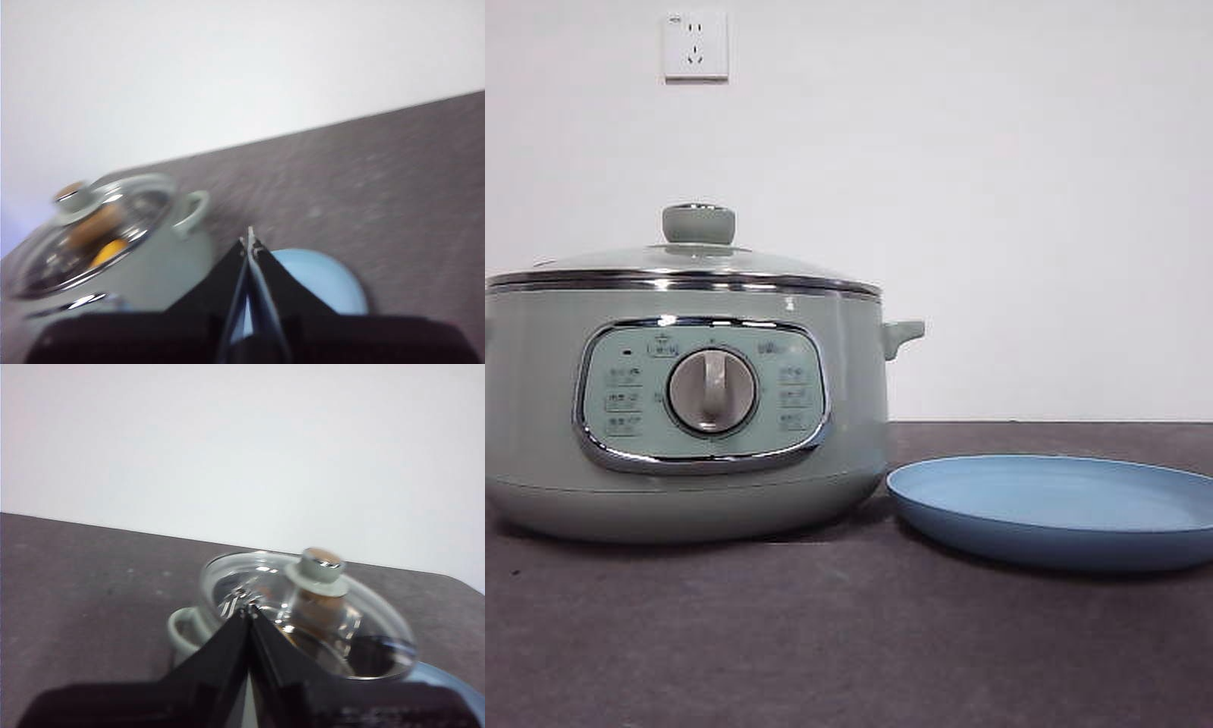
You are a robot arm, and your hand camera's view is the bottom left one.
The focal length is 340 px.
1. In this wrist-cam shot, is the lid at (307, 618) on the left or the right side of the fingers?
Right, as far as I can tell.
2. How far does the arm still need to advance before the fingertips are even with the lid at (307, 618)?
Close to 8.6in.
